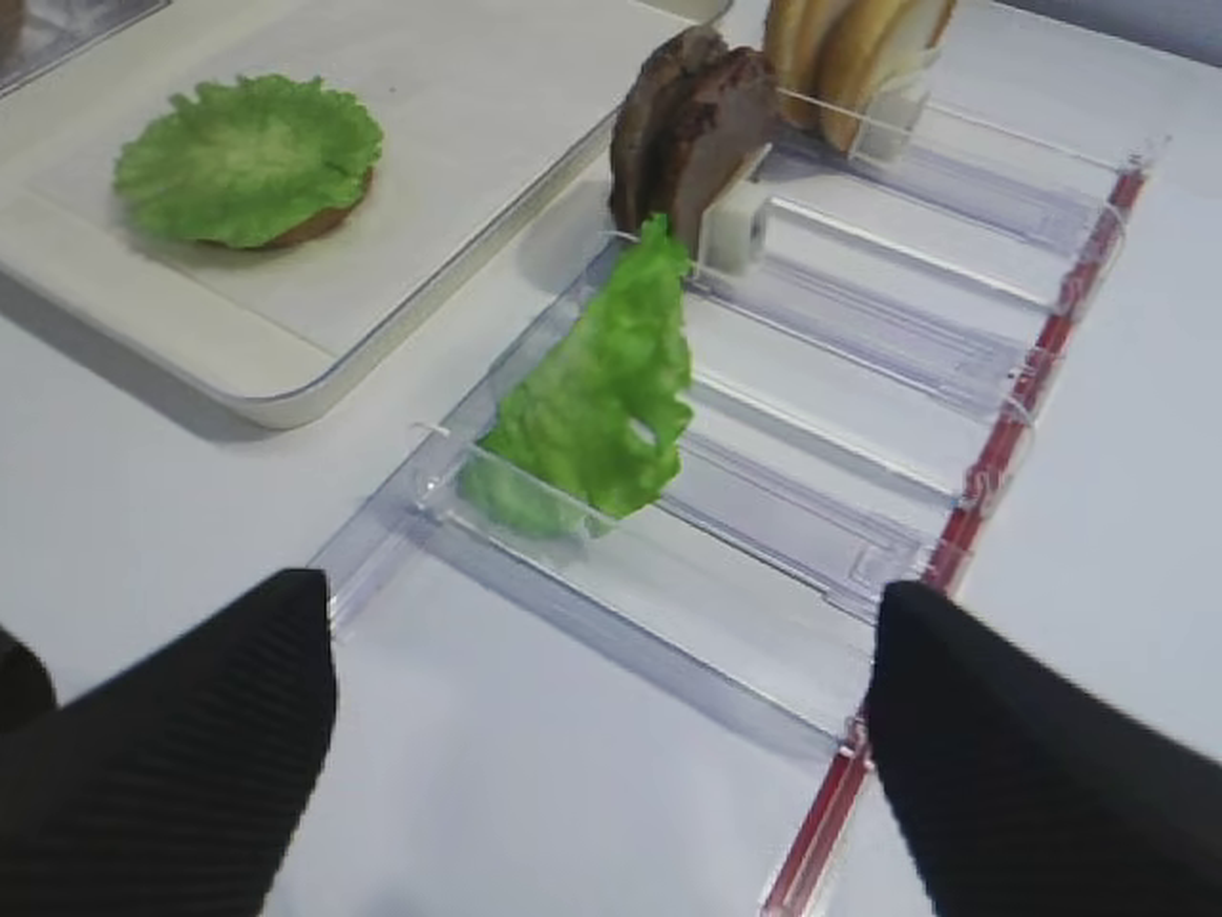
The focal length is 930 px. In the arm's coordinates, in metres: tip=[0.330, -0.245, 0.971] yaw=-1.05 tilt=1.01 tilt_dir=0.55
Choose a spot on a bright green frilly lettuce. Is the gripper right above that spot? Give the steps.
Bright green frilly lettuce: pixel (249, 157)
Going straight down, the gripper lands at: (644, 889)
Offset right in the image ≈ -0.172 m
Offset up in the image ≈ 0.301 m
Image right, in the arm's axes = (cos(yaw), sin(yaw)) = (cos(-1.05), sin(-1.05)) = (0.498, -0.867)
Image up, in the arm's axes = (-sin(yaw), cos(yaw)) = (0.867, 0.498)
Move = offset right × image right + offset up × image up = -0.172 × (0.498, -0.867) + 0.301 × (0.867, 0.498) = (0.175, 0.299) m
Target = tip + move = (0.330, -0.245) + (0.175, 0.299) = (0.505, 0.054) m
Distance to move = √(0.175² + 0.299²) = 0.346 m
Lined up (within 0.02 m)? 0.346 ≥ 0.02, so no
